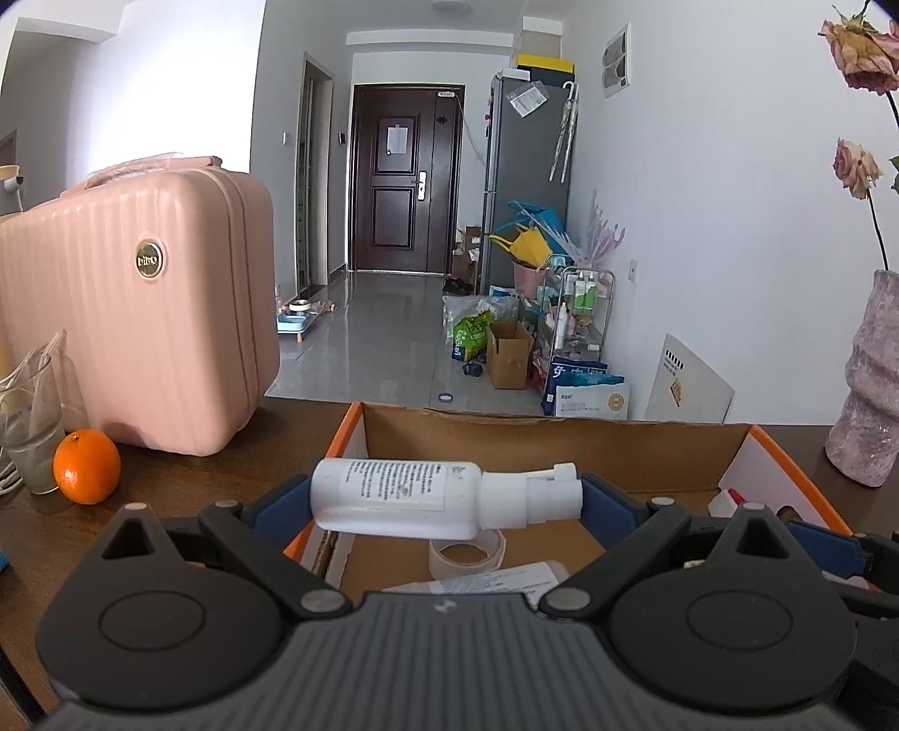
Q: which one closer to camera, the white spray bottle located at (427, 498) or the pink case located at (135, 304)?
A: I'd say the white spray bottle.
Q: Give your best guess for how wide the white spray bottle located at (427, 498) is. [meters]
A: Roughly 0.03 m.
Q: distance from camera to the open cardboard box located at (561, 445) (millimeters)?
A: The camera is 297 mm from the open cardboard box located at (561, 445).
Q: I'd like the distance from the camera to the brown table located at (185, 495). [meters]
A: Around 0.27 m.
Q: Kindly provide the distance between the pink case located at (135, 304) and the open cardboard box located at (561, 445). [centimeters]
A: Somewhere around 33 cm.
